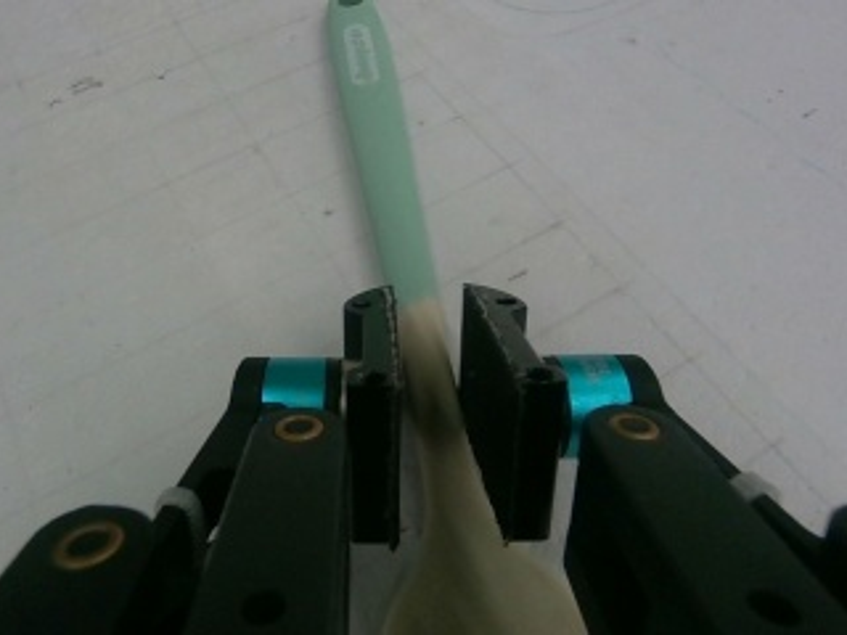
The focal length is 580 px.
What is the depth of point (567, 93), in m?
0.147
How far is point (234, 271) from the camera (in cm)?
12.5
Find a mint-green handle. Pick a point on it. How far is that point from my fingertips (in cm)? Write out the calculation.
Where the fingertips would meet: pixel (415, 350), depth ≈ 11.2 cm
Mint-green handle: pixel (361, 56), depth ≈ 15.6 cm
Forward = object depth − fingertip depth = 15.6 − 11.2 = 4.4 cm
Right of the fingertips ≈ -1.1 cm
Down from the fingertips ≈ -7.7 cm
Distance = √(forward² + right² + down²) = √(4.4² + (-1.1)² + (-7.7)²) = 8.9 cm
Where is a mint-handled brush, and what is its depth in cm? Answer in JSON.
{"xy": [477, 588], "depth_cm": 8.1}
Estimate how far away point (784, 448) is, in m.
0.101
